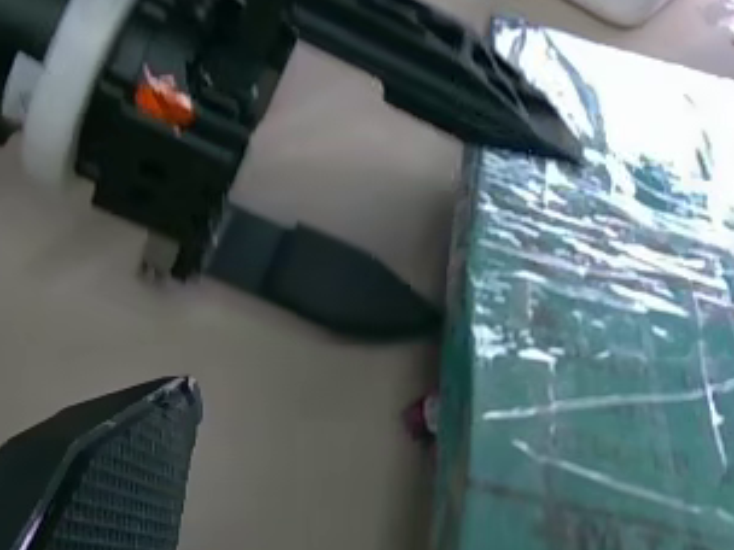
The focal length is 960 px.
* **the point at (496, 116) z distance from camera:** 10.0 inches.
* **the point at (194, 95) depth:** 8.8 inches.
* **the point at (235, 37) distance from viewpoint:** 9.0 inches.
